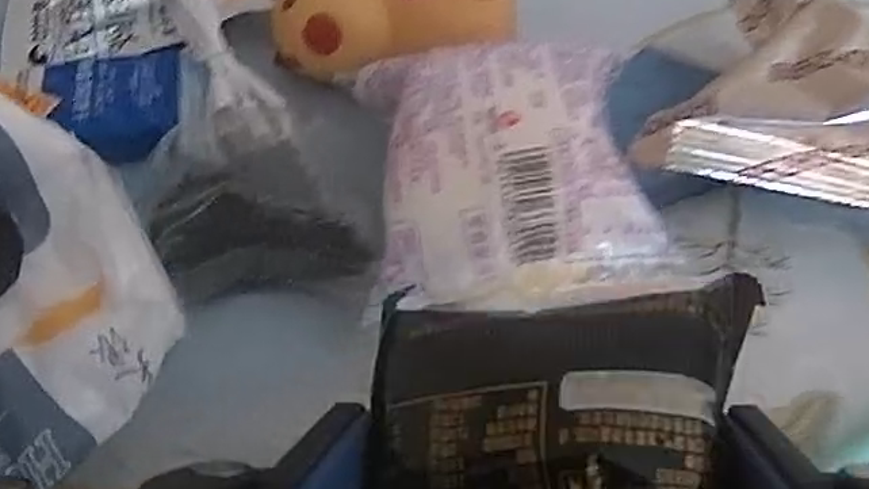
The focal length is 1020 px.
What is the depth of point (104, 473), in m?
0.20
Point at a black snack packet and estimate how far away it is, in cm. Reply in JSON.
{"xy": [524, 435], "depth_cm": 12.7}
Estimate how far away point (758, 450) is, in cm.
11.7
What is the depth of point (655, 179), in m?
0.30
